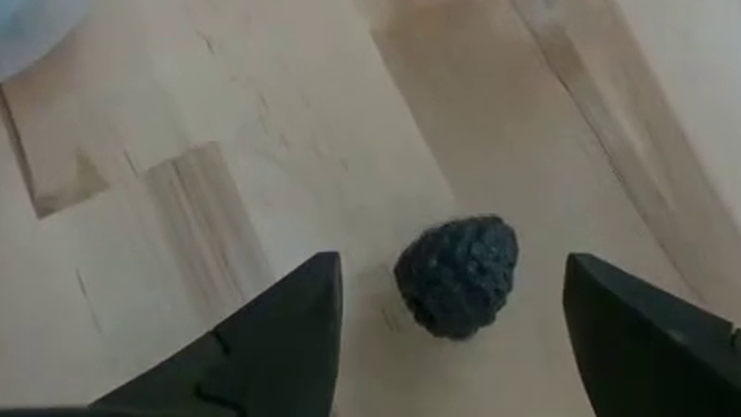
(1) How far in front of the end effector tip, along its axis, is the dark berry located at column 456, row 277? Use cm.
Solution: 1.1
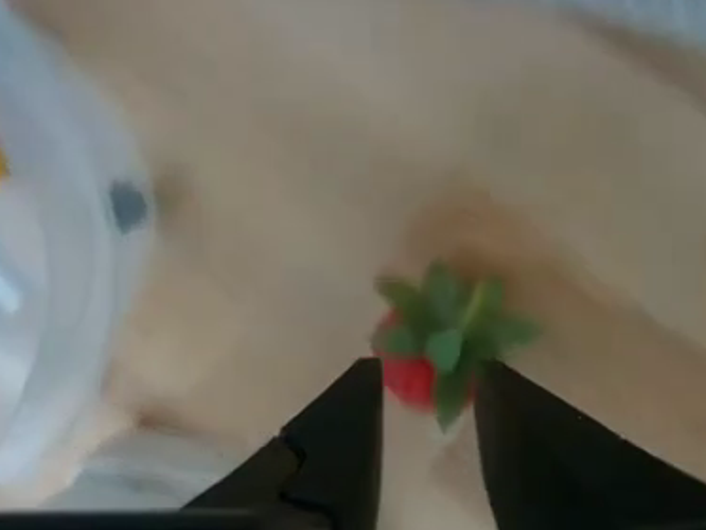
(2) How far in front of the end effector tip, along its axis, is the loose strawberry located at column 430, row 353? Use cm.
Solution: 3.6
